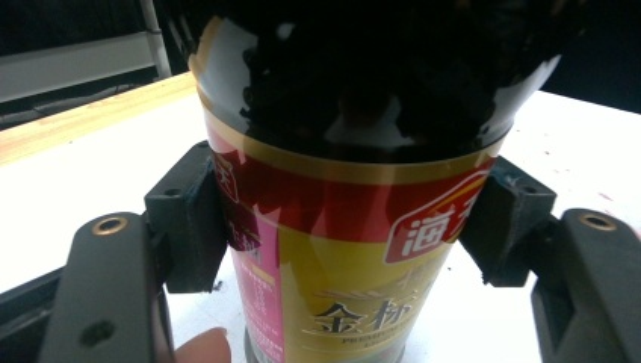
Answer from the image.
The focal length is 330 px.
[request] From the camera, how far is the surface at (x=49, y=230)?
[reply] Approximately 20.6 centimeters.
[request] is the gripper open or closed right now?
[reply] It's partly open, with a jaw on either side of the bottle.
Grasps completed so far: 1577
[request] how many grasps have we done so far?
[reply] We've done 1577 grasps so far.
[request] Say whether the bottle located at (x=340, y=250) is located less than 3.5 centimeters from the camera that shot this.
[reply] no
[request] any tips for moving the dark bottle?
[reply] Keep it upright and grip it firmly but gently so it doesn't slip or spill.
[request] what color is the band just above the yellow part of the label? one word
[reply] Red
